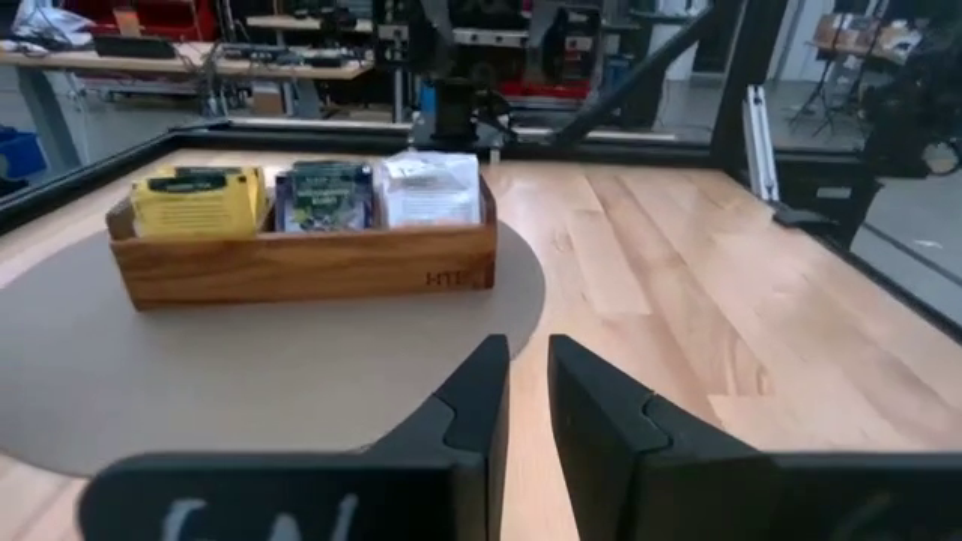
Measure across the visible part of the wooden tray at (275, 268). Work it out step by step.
Actual size ~ 24.0 cm
Edge pixels: (114, 255), (494, 237)
Size in pixels = sqrt((494 - 114)**2 + (255 - 237)**2) = 380 px
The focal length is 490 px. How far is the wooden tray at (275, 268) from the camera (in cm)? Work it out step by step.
Depth = focal length * actual size / size in pixels = 490 * 24.0 / 380 = 30.9 cm
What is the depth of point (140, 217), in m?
0.30
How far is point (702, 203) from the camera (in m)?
0.54
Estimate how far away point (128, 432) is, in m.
0.23
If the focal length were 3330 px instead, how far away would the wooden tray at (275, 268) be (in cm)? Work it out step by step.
Depth = focal length * actual size / size in pixels = 3330 * 24.0 / 380 = 210.3 cm
